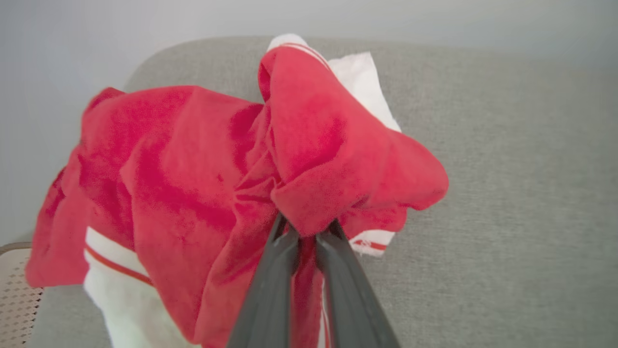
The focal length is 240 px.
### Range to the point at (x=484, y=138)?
~18.8 cm

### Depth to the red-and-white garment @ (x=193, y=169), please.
~16.6 cm

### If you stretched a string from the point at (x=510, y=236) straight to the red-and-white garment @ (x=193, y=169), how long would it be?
~22.2 cm

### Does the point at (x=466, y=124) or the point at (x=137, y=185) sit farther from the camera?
the point at (x=466, y=124)

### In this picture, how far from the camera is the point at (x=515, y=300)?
~14.4 cm

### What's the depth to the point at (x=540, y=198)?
~16.7 cm

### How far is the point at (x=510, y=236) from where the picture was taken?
~15.8 cm

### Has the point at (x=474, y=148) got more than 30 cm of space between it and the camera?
nope

